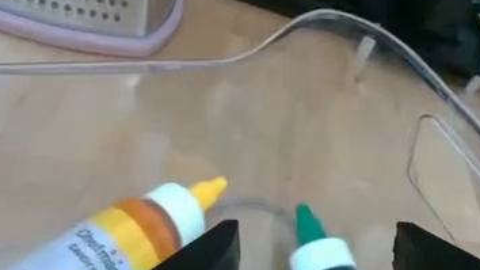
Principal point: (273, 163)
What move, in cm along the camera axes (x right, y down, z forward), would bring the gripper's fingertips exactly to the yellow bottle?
(-7.2, 1.5, 4.2)
